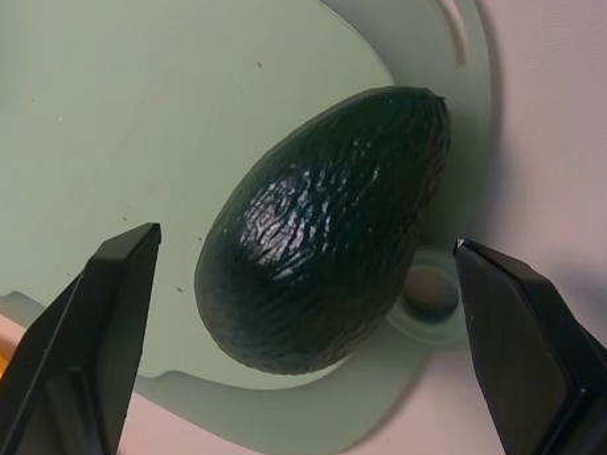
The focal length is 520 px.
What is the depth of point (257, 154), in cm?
18.7
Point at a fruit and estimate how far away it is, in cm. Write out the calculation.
Location: (310, 246)
Edges: (243, 363), (408, 88)
Apparent size = √((408 - 243)² + (363 - 88)²) = 321 px
Actual size ≈ 8.4 cm
Distance = focal length · actual size / apparent size = 520 · 8.4 / 321 = 13.6 cm
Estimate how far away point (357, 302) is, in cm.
13.0
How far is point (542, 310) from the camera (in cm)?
9.1
